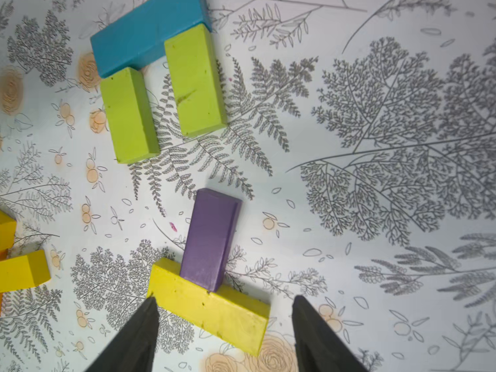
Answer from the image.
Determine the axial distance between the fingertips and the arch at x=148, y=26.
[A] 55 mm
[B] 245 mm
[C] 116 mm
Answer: [C] 116 mm
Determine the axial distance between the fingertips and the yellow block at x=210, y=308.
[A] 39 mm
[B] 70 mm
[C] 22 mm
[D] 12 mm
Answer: [A] 39 mm
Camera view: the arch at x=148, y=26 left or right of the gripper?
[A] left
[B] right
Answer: [A] left
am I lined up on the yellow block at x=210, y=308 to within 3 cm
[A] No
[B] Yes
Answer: [A] No
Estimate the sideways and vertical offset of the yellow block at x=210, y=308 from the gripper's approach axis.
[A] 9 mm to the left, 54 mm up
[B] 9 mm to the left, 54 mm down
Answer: [B] 9 mm to the left, 54 mm down
